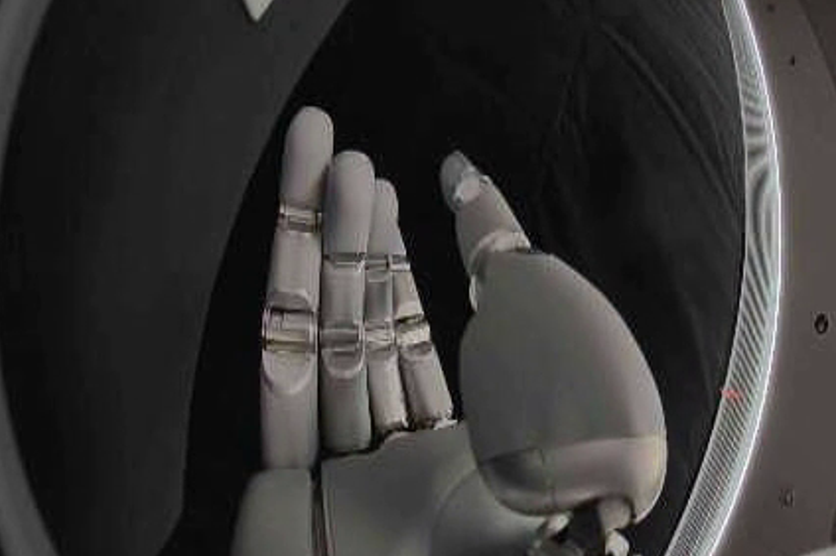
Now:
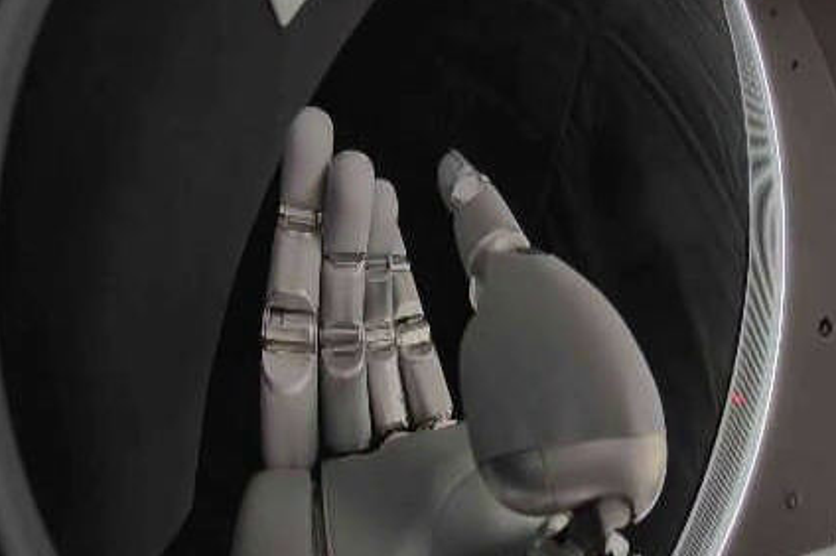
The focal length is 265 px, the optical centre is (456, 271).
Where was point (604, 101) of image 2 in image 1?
[600, 96]
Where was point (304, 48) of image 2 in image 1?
[281, 42]
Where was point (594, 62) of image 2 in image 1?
[591, 56]
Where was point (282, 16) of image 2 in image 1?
[254, 10]
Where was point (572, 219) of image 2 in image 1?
[567, 216]
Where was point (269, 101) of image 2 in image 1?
[244, 98]
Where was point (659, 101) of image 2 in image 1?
[657, 97]
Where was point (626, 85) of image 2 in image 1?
[623, 80]
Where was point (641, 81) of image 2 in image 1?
[639, 77]
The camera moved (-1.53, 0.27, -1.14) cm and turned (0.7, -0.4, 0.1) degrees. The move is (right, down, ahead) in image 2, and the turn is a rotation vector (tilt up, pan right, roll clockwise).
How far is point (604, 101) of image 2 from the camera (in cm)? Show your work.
Match in image 1: (600, 96)
Lens distortion: too large to triangulate
Depth by eye ~ 72.6 cm
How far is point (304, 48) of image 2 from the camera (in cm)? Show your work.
Match in image 1: (281, 42)
Lens distortion: too large to triangulate
Depth by eye ~ 18.0 cm
